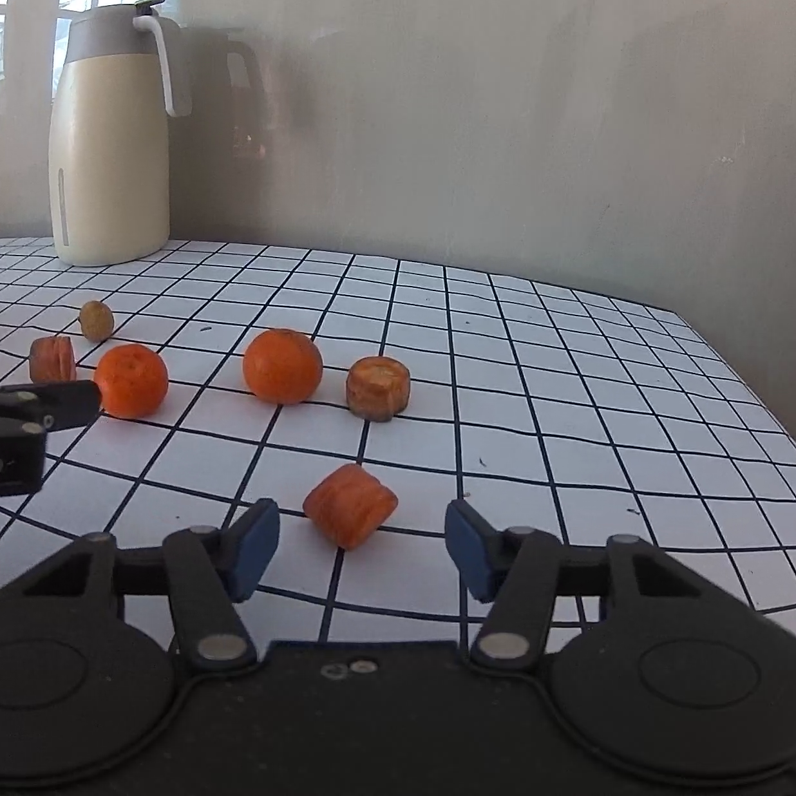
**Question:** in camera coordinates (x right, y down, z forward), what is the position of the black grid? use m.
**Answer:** (0.132, 0.012, 0.281)

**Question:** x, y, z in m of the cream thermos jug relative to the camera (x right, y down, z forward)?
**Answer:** (-0.230, -0.311, 0.342)

